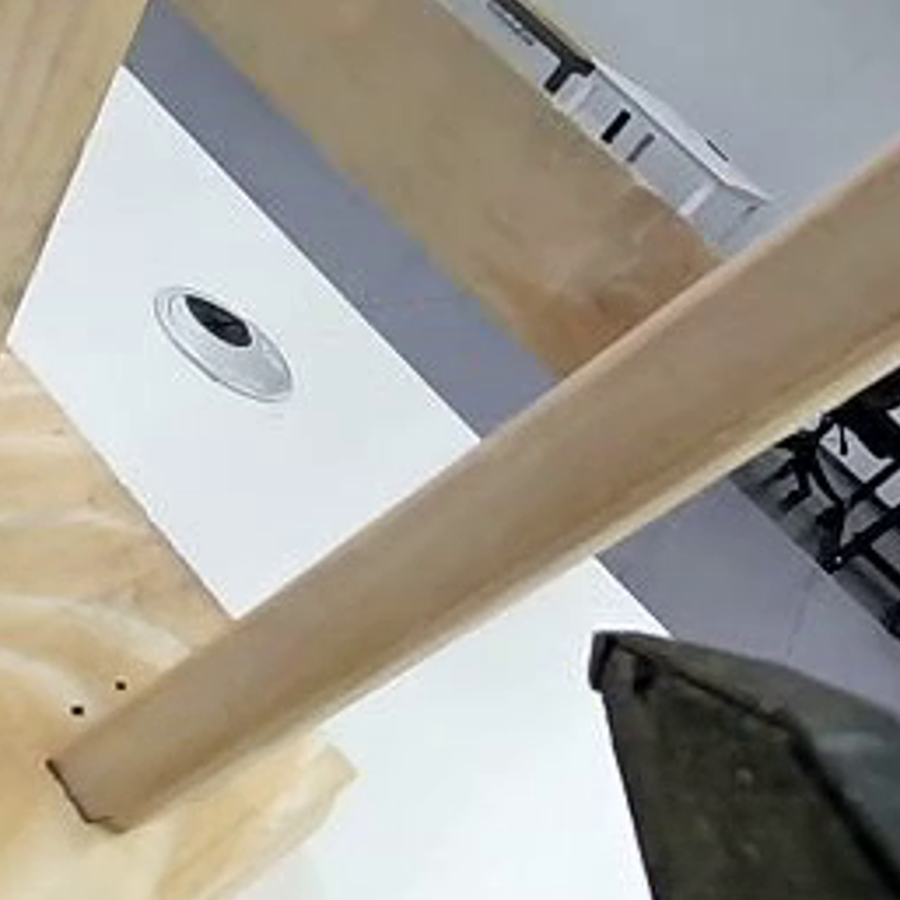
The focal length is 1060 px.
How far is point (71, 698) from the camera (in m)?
0.197
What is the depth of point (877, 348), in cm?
10.6
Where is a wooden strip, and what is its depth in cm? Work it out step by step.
Pixel: (527, 211)
Edge pixels: (313, 134), (433, 2)
Size in pixels = √((433 - 313)² + (134 - 2)²) = 178 px
Actual size ≈ 2.4 cm
Distance = focal length × actual size / size in pixels = 1060 × 2.4 / 178 = 14.3 cm
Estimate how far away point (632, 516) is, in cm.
12.4
